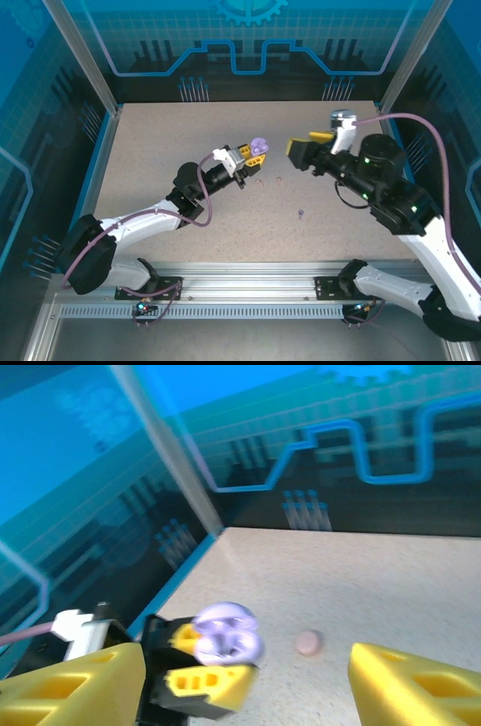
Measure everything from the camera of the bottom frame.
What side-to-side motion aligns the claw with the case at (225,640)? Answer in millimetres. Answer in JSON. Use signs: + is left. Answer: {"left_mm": 14}
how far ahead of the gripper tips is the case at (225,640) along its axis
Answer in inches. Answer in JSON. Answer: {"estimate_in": 3.7}
